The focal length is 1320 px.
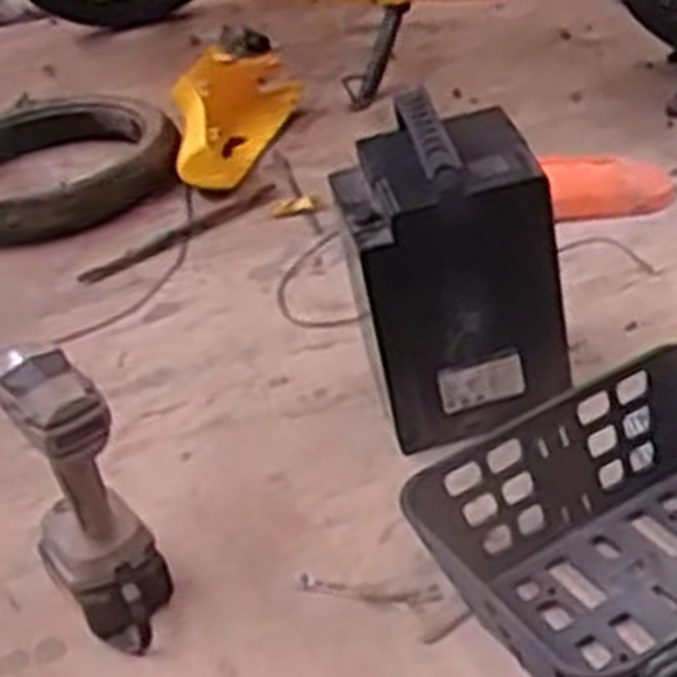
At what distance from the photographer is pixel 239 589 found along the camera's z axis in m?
1.186

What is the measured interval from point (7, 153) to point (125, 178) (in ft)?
0.790

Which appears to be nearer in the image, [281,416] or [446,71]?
[281,416]

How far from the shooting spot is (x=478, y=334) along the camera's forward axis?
1.237 m

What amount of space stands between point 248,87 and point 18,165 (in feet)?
1.137

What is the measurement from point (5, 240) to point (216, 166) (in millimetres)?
281

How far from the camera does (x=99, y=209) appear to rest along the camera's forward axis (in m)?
1.721

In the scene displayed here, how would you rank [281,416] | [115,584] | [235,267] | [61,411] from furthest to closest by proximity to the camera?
1. [235,267]
2. [281,416]
3. [115,584]
4. [61,411]

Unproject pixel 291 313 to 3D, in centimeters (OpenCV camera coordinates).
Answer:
(-5.3, -2.9, 152.3)

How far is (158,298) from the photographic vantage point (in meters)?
1.576

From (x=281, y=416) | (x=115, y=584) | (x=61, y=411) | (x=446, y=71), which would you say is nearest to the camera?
(x=61, y=411)

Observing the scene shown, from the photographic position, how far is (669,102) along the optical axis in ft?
6.065

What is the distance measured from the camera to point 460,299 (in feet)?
3.972

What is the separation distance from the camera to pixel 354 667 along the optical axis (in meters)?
1.090

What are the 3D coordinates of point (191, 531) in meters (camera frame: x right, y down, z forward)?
(-0.137, 0.180, 1.261)

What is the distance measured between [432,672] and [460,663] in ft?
0.078

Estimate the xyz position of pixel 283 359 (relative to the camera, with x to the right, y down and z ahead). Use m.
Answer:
(-0.060, 0.022, 1.456)

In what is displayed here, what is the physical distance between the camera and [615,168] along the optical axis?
1640 millimetres

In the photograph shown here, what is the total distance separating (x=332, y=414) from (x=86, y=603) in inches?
13.45

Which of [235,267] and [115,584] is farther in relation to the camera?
[235,267]

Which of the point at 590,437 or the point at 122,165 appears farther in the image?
the point at 122,165

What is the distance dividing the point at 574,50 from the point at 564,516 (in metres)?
1.102

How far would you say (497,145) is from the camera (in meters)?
1.194
